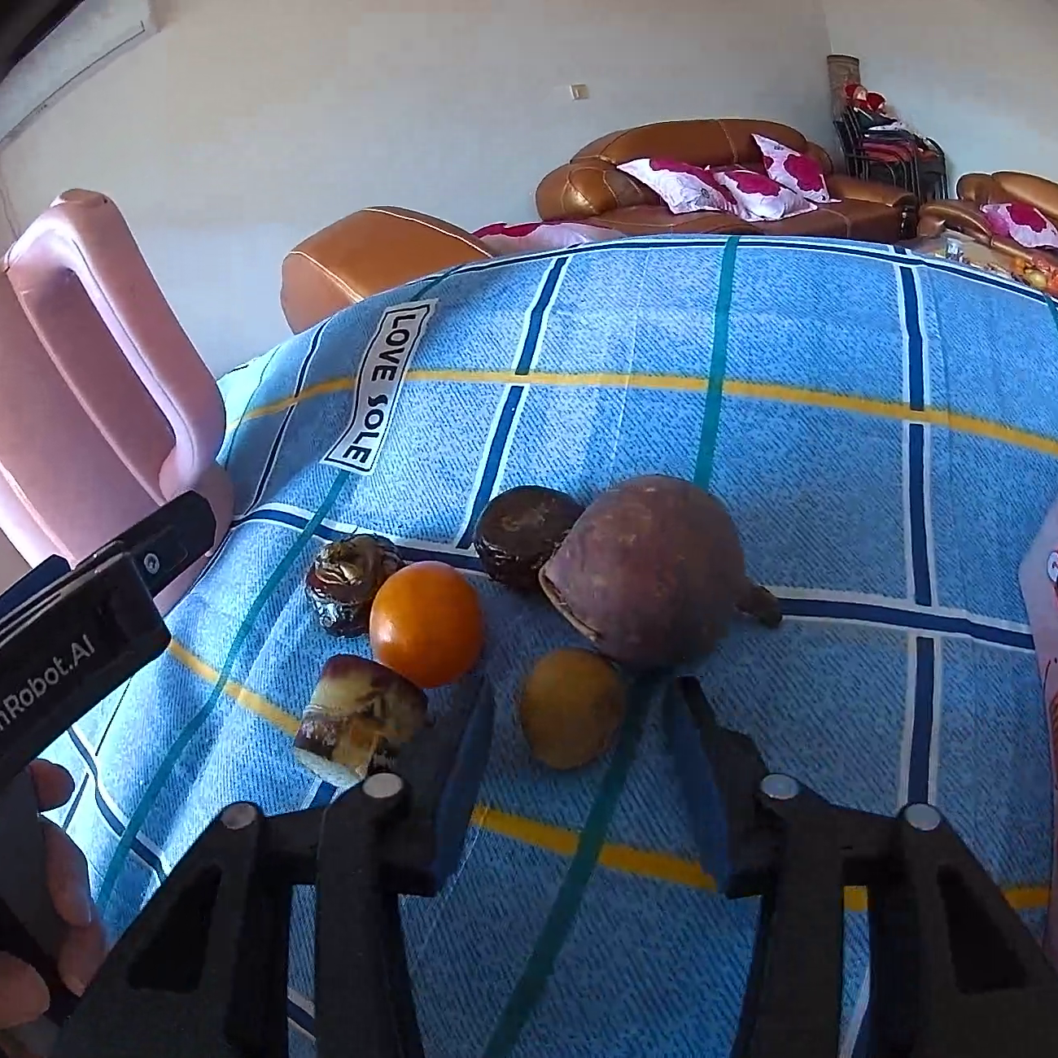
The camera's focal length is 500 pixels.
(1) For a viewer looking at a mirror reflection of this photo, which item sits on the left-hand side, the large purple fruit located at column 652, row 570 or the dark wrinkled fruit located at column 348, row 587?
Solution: The large purple fruit.
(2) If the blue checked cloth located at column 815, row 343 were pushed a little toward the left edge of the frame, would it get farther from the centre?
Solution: No.
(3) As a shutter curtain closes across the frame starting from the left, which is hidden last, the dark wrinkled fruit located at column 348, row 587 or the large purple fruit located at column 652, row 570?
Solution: The large purple fruit.
